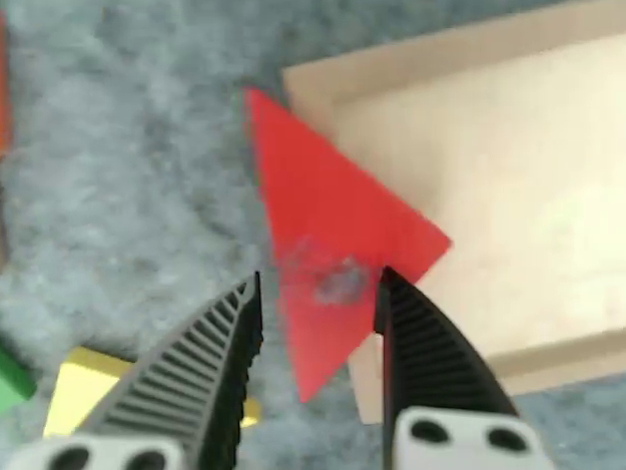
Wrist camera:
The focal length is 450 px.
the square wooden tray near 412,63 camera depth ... 12.2 centimetres.
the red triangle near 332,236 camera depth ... 12.7 centimetres.
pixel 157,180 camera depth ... 13.3 centimetres.
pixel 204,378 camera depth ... 8.9 centimetres.
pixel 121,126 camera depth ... 12.6 centimetres.
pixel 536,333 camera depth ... 16.1 centimetres.
